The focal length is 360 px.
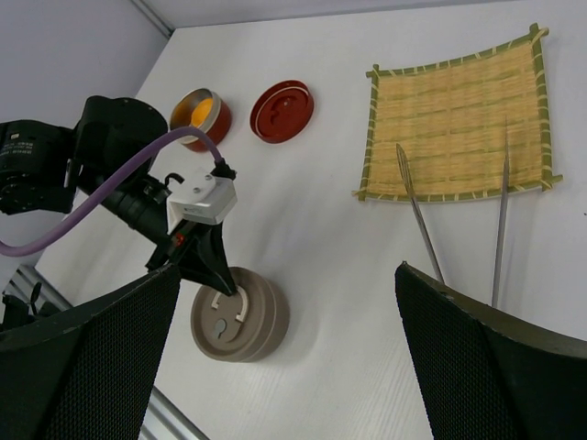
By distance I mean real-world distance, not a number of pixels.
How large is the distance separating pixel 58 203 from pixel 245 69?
0.504 metres

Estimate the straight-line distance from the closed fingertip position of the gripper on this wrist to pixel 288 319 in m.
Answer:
0.333

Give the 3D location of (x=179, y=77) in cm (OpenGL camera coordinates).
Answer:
(-26.9, 34.3, -84.2)

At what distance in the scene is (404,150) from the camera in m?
0.474

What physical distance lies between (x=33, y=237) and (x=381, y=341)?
88.4cm

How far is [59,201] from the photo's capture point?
1.092 ft

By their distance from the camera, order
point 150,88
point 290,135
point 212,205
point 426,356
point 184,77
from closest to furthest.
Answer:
point 426,356 < point 212,205 < point 290,135 < point 184,77 < point 150,88

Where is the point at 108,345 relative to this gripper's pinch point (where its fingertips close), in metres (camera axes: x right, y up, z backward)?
(-0.045, -0.012, 0.055)

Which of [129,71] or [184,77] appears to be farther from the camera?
[129,71]

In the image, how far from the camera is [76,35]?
835mm

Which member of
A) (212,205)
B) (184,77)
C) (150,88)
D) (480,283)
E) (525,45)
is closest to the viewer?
(212,205)

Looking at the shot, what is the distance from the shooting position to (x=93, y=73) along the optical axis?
883 mm

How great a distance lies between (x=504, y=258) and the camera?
14.68 inches

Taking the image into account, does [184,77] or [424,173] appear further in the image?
[184,77]

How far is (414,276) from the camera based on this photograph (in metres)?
0.130

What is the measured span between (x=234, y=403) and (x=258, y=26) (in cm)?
71.9

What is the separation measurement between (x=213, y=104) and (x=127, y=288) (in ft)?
1.905

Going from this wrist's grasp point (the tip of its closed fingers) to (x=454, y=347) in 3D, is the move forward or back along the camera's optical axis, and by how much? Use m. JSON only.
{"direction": "back", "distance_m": 0.052}

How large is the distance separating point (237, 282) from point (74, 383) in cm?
38.2

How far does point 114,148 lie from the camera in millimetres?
321

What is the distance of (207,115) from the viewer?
0.631 metres

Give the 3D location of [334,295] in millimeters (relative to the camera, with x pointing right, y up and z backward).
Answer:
(51, -91, -450)

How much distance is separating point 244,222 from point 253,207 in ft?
0.090

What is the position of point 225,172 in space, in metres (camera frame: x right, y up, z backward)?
(-0.064, 0.047, -0.338)

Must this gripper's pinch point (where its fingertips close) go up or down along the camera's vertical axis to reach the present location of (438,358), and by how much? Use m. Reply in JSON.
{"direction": "down", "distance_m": 0.021}

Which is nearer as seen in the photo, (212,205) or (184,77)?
(212,205)

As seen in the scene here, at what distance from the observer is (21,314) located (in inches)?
23.78
